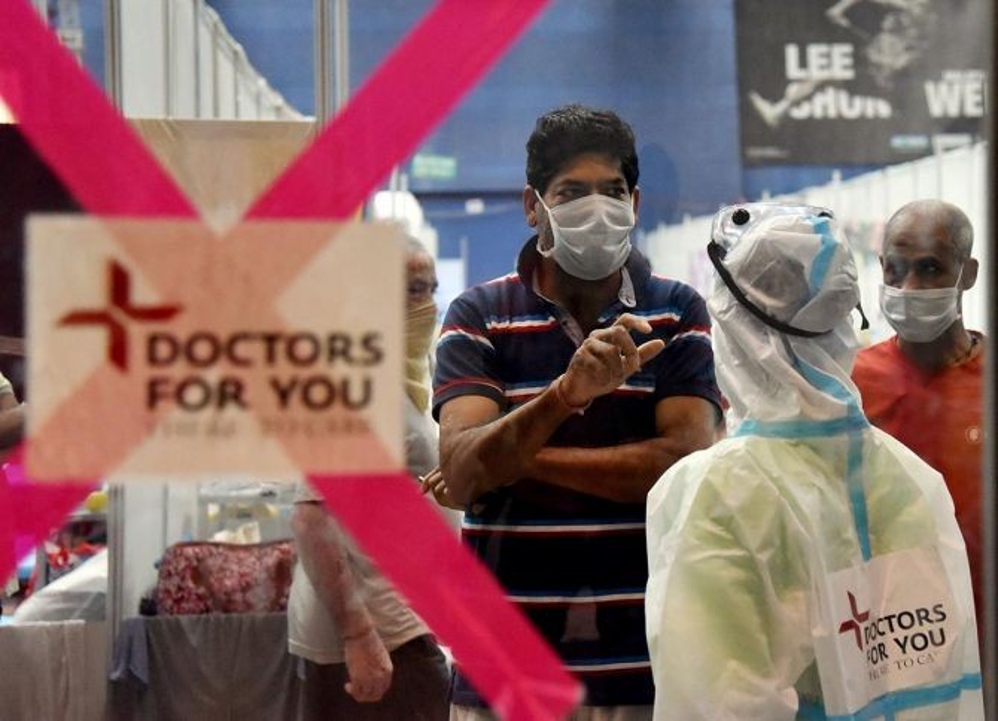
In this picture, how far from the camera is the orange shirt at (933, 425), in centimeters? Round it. 372
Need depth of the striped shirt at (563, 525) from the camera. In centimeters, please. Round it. 329
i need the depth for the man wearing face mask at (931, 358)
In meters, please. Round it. 3.70
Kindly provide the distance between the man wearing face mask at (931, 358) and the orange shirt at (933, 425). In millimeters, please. 110
